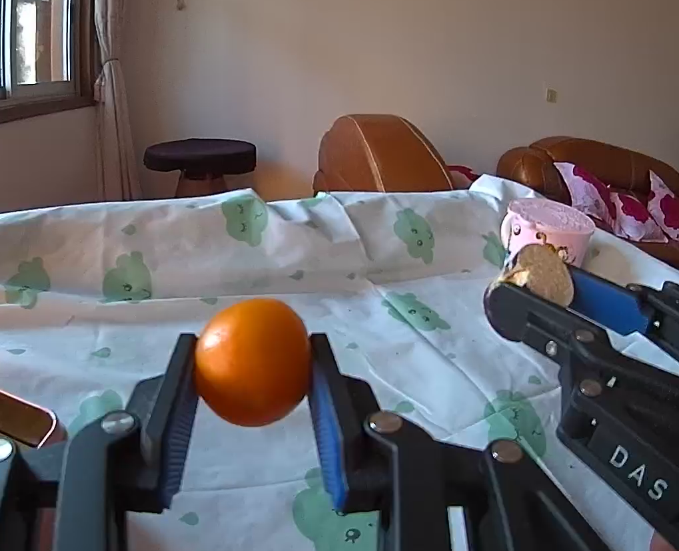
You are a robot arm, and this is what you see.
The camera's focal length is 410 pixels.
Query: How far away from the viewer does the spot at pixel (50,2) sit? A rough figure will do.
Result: 1.33m
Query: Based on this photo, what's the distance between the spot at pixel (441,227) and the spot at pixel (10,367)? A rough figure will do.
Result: 0.42m
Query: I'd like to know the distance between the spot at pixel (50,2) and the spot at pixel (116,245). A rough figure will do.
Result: 2.09m
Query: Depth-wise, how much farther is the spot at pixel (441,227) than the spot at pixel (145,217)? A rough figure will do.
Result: 0.10m
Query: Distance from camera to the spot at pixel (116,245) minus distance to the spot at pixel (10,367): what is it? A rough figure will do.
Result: 0.12m
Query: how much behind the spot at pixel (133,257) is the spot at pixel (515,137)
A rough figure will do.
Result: 2.16m
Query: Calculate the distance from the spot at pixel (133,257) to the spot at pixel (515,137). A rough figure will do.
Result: 2.73m
